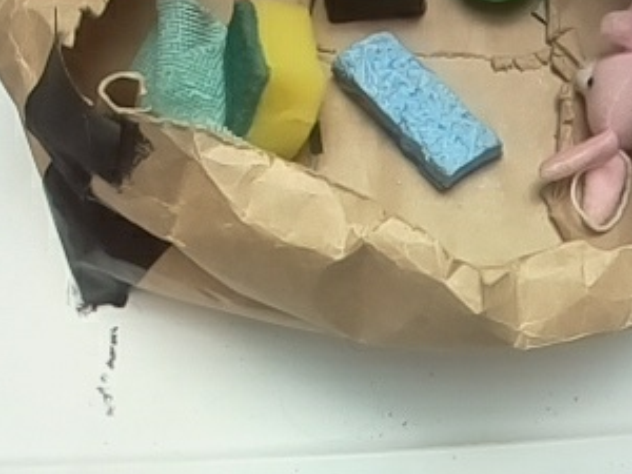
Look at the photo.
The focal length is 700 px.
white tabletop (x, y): column 392, row 405
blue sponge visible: True.
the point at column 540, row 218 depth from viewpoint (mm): 291
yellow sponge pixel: column 279, row 70
